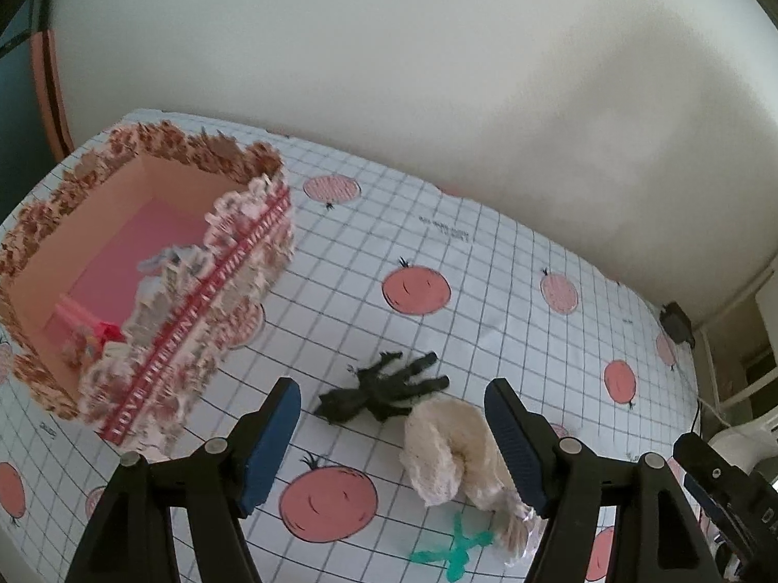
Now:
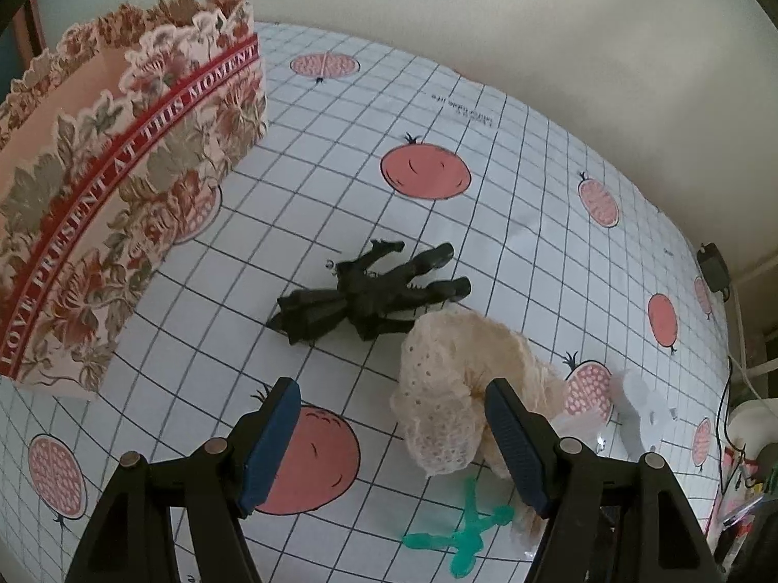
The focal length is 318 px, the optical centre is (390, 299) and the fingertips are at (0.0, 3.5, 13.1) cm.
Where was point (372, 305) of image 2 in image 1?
[383, 398]
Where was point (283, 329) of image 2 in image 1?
[323, 416]
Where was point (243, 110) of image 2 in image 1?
[280, 247]
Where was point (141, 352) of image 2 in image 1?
[208, 428]
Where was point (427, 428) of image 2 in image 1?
[424, 472]
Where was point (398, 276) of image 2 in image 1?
[400, 377]
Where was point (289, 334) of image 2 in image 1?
[328, 419]
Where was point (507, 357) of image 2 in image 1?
[478, 428]
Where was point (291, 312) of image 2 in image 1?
[330, 404]
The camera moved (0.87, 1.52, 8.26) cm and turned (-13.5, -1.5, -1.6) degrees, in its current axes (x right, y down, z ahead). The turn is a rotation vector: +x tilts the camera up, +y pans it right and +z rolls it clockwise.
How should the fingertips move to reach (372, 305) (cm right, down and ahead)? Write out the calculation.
Match in image 1: (383, 398)
Lens distortion: small
With the camera's turn undone = (383, 398) rotated by (13.5, 1.5, 1.6) degrees = (390, 320)
Parallax in x = 390 - 372 = 18 px
Pixels from centre = 390 - 390 = 0 px
Depth = (focal length · move right - pixels from centre · move ahead) / parallax = (318 · 0.87 - 0 · 8.26) / 18 = (276.66 - 0) / 18 = 276.66 / 18 = 15.4 cm
Right of the camera = (x - centre x) · depth / focal length = (372 - 390) · 15.4 / 318 = -0.9 cm
Down from the camera = (y - centre y) · depth / focal length = (305 - 299) · 15.4 / 318 = 0.3 cm
From the fingertips = (right, down, depth) - fingertips = (-0.9, 0.3, 15.4) - (0.0, 3.5, 13.1) = (-0.9, -3.2, 2.3) cm
Would the fingertips close on that exact spot? no
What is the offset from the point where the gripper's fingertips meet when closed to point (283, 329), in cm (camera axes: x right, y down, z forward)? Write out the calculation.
Match in image 1: (323, 416)
Lens distortion: small
With the camera's turn undone = (323, 416) rotated by (13.5, 1.5, 1.6) degrees = (333, 334)
Parallax in x = 333 - 283 = 50 px
Pixels from centre = 333 - 390 = -57 px
Depth = (focal length · move right - pixels from centre · move ahead) / parallax = (318 · 0.87 - (-57) · 8.26) / 50 = (276.66 - (-470.82)) / 50 = 747.48 / 50 = 14.9 cm
Right of the camera ≈ -5.3 cm
Down from the camera ≈ 1.5 cm
From the fingertips = (right, down, depth) - fingertips = (-5.3, 1.5, 14.9) - (0.0, 3.5, 13.1) = (-5.3, -2.0, 1.8) cm
Would the fingertips close on that exact spot? no
